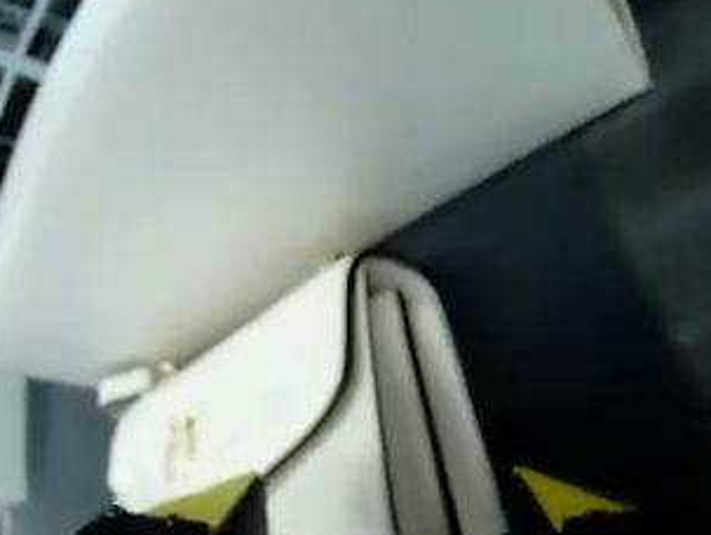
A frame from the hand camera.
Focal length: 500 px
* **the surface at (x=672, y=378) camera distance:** 122 millimetres
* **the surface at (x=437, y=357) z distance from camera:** 155 millimetres
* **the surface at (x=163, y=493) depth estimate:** 177 millimetres
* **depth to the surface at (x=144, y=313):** 250 millimetres
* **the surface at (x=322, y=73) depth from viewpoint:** 140 millimetres
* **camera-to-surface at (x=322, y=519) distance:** 121 millimetres
